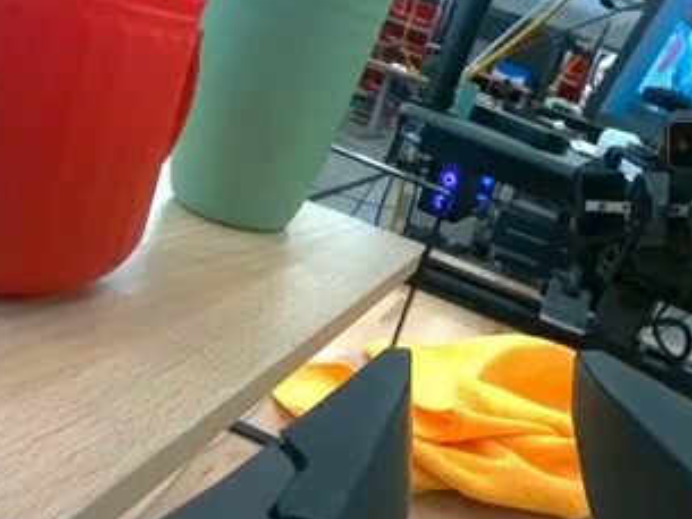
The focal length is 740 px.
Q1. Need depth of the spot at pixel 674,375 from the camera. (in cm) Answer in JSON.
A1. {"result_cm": 74.3}

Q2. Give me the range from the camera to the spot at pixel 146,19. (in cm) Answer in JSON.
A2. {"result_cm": 18.9}

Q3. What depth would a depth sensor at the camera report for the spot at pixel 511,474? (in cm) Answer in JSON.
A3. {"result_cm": 42.6}

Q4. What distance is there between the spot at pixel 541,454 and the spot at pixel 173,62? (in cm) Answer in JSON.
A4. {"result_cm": 36.4}

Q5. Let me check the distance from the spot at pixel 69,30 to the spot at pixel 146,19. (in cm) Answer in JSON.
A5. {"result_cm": 2.0}

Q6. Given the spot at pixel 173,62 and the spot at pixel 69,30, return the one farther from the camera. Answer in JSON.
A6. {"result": "spot at pixel 173,62"}

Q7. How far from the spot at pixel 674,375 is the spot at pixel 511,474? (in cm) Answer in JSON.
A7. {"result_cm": 40.3}

